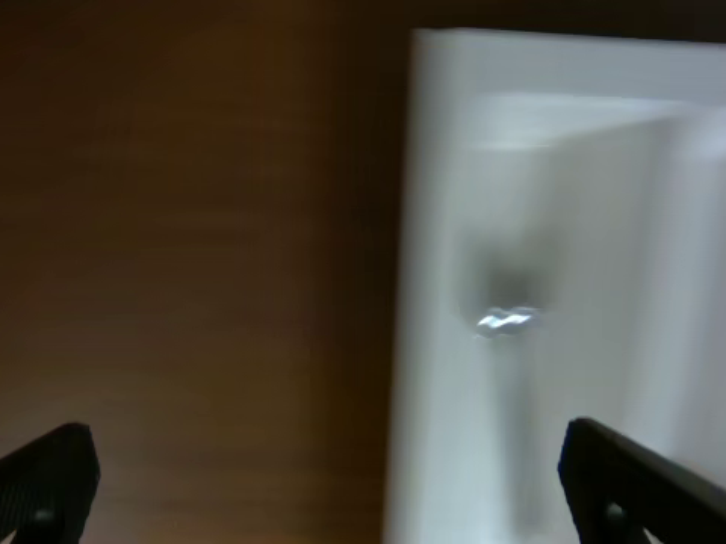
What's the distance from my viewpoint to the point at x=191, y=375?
Maybe 22.8 cm.
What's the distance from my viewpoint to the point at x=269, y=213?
Maybe 22.1 cm.
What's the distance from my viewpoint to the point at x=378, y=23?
Maybe 21.1 cm.
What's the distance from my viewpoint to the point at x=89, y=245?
Maybe 21.5 cm.
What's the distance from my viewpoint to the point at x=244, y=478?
Maybe 23.8 cm.
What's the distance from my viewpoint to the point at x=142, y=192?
Maybe 21.4 cm.
